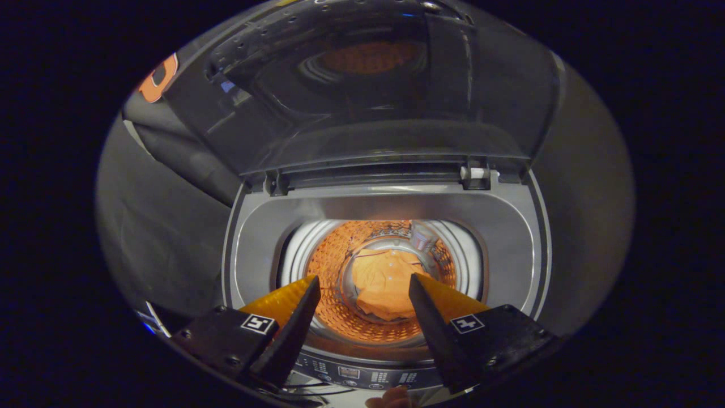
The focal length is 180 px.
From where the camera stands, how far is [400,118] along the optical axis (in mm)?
127

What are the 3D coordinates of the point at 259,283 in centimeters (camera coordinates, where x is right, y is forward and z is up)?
(-14.5, 19.1, -11.9)

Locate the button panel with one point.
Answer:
[362,374]

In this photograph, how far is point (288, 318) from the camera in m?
0.079

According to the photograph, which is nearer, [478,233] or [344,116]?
[344,116]

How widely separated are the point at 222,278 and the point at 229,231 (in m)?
0.083

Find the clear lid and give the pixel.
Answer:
[374, 85]

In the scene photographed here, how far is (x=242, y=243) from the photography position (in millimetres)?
200

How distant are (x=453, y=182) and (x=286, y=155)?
0.558ft

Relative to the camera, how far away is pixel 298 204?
192 mm

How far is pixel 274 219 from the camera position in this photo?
21.7 centimetres

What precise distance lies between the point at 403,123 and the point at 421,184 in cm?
6.2

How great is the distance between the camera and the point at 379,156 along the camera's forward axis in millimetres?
162

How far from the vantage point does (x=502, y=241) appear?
14.1cm

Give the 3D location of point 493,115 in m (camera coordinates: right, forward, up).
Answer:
(0.101, 0.101, 0.084)

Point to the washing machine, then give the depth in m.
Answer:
(510, 249), 0.129 m

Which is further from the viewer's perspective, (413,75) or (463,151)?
(463,151)

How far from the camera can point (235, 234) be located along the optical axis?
20.9cm

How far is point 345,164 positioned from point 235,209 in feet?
0.586

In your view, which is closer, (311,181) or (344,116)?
(344,116)
